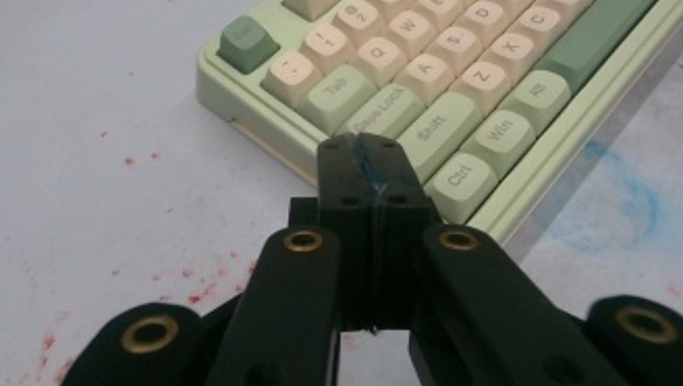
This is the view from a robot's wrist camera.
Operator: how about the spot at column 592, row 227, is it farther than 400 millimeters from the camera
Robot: no
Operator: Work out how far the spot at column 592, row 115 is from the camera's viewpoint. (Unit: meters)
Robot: Roughly 0.165 meters.
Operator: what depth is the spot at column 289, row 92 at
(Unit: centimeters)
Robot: Maybe 16.9 centimeters.
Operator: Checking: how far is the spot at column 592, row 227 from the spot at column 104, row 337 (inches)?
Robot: It comes to 6.4 inches.
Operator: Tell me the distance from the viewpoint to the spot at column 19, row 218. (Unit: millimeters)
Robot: Roughly 191 millimeters from the viewpoint.
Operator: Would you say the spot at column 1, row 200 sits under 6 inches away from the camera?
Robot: no
